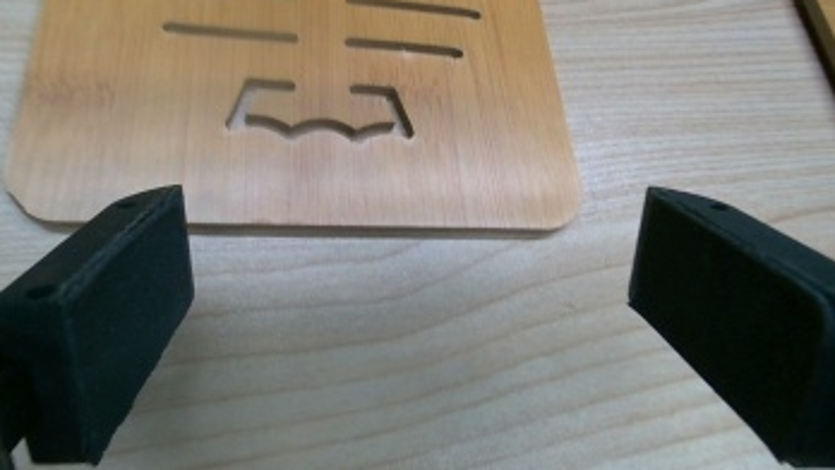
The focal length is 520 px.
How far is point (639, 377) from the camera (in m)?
0.13
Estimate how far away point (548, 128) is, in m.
0.15
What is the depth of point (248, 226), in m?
0.12
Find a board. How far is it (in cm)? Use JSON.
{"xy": [291, 56], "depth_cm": 13.9}
